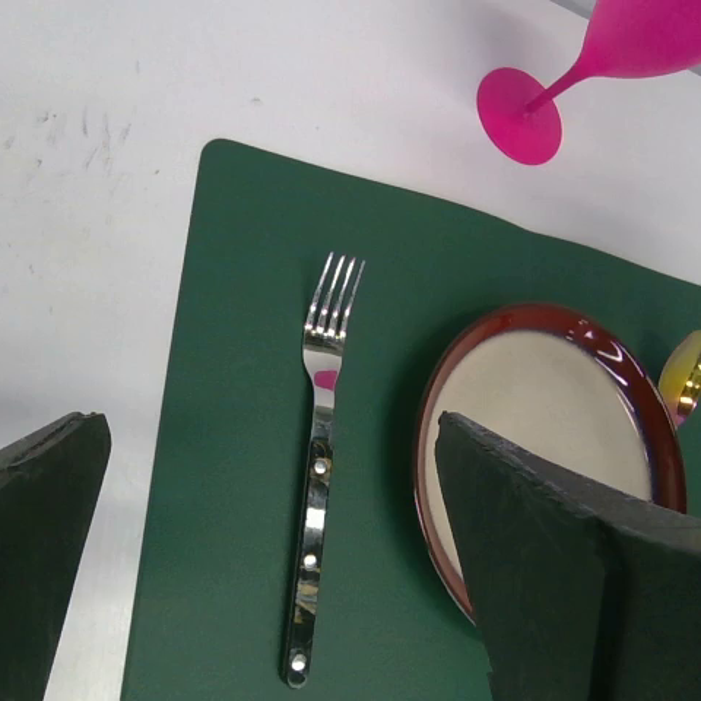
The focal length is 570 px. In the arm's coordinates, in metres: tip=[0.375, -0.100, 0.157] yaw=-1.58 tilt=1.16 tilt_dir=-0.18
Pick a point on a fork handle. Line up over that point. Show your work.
Fork handle: pixel (300, 634)
Where the gripper would land: (163, 459)
Error right in the picture ≈ 0.069 m
Error up in the picture ≈ -0.080 m
Picture right, in the arm's axes = (cos(yaw), sin(yaw)) = (cos(-1.58), sin(-1.58)) = (-0.009, -1.000)
Picture up, in the arm's axes = (-sin(yaw), cos(yaw)) = (1.000, -0.009)
Move = error right × picture right + error up × picture up = 0.069 × (-0.009, -1.000) + (-0.080) × (1.000, -0.009) = (-0.081, -0.068) m
New position = tip + move = (0.375, -0.100) + (-0.081, -0.068) = (0.294, -0.168) m
Length of the move = √((-0.081)² + (-0.068)²) = 0.106 m
Lined up before moving (within 0.02 m)? 0.106 ≥ 0.02, so no
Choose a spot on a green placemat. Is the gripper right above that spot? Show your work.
Green placemat: pixel (393, 641)
Where the gripper would land: (163, 459)
Error right in the picture ≈ 0.124 m
Error up in the picture ≈ -0.089 m
Picture right, in the arm's axes = (cos(yaw), sin(yaw)) = (cos(-1.58), sin(-1.58)) = (-0.009, -1.000)
Picture up, in the arm's axes = (-sin(yaw), cos(yaw)) = (1.000, -0.009)
Move = error right × picture right + error up × picture up = 0.124 × (-0.009, -1.000) + (-0.089) × (1.000, -0.009) = (-0.090, -0.123) m
New position = tip + move = (0.375, -0.100) + (-0.090, -0.123) = (0.285, -0.223) m
Length of the move = √((-0.090)² + (-0.123)²) = 0.152 m
Lined up (within 0.02 m)? 0.152 ≥ 0.02, so no
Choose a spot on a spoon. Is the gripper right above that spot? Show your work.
Spoon: pixel (685, 368)
Where the gripper would land: (163, 459)
Error right in the picture ≈ 0.336 m
Error up in the picture ≈ 0.068 m
Picture right, in the arm's axes = (cos(yaw), sin(yaw)) = (cos(-1.58), sin(-1.58)) = (-0.009, -1.000)
Picture up, in the arm's axes = (-sin(yaw), cos(yaw)) = (1.000, -0.009)
Move = error right × picture right + error up × picture up = 0.336 × (-0.009, -1.000) + 0.068 × (1.000, -0.009) = (0.065, -0.337) m
New position = tip + move = (0.375, -0.100) + (0.065, -0.337) = (0.440, -0.437) m
Length of the move = √(0.065² + (-0.337)²) = 0.343 m
Lined up (within 0.02 m)? 0.343 ≥ 0.02, so no
